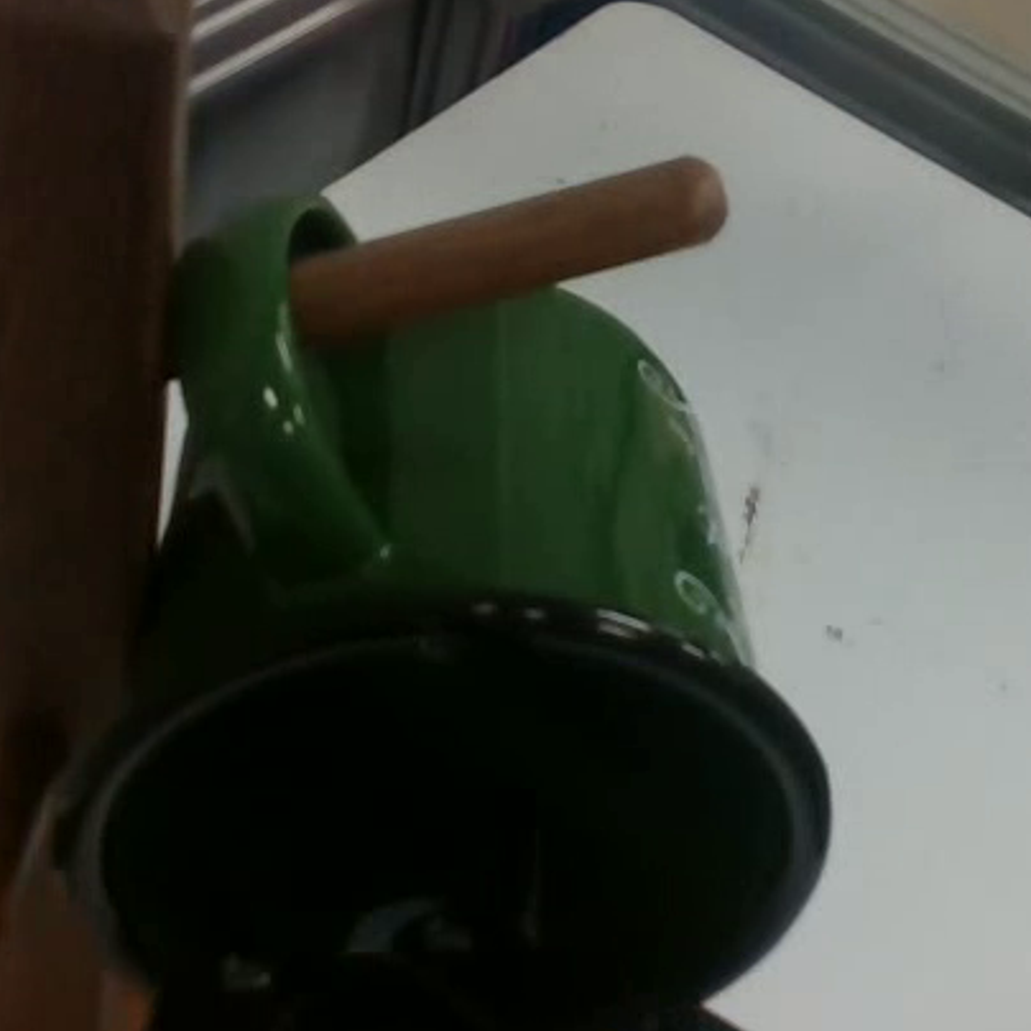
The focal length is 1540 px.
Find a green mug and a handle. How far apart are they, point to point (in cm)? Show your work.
Green mug: pixel (450, 695), depth ≈ 17.7 cm
Handle: pixel (264, 427), depth ≈ 15.9 cm
Difference across the image ≈ 3.4 cm
Depth difference = 17.7 - 15.9 = 1.8 cm
Distance = √(difference across the image² + depth difference²) = √(3.4² + 1.8²) = 3.8 cm
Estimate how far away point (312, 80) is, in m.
1.005
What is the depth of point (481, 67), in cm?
110.9
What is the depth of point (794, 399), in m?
0.632
